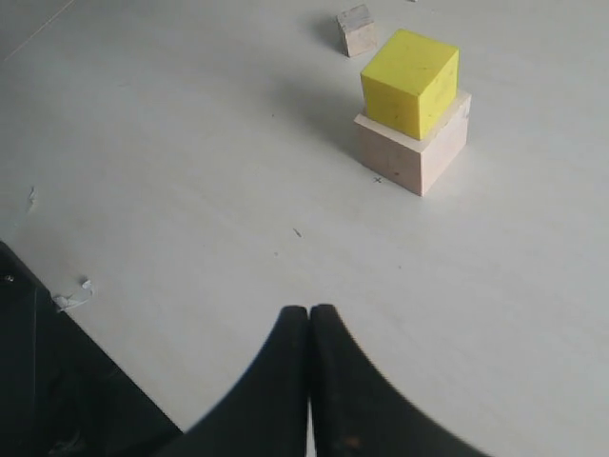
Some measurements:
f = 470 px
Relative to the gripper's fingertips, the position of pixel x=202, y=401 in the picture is lower.
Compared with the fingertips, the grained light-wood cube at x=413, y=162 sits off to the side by 4 inches right.
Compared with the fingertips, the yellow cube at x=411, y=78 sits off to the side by 4 inches right.
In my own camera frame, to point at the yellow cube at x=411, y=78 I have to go up.
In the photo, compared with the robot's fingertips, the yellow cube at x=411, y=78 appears higher.
